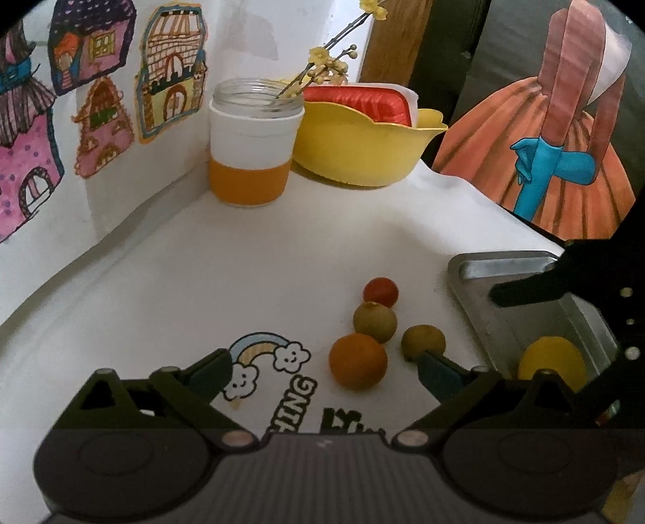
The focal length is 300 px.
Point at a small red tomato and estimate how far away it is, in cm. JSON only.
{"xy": [379, 290], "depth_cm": 20.0}
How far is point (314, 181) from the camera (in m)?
0.32
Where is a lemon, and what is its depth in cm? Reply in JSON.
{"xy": [556, 353], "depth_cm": 15.1}
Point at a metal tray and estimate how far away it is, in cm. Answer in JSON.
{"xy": [504, 330], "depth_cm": 22.1}
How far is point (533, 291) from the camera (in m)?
0.15
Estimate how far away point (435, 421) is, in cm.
6.5
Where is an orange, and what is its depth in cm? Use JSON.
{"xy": [357, 359], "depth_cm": 15.5}
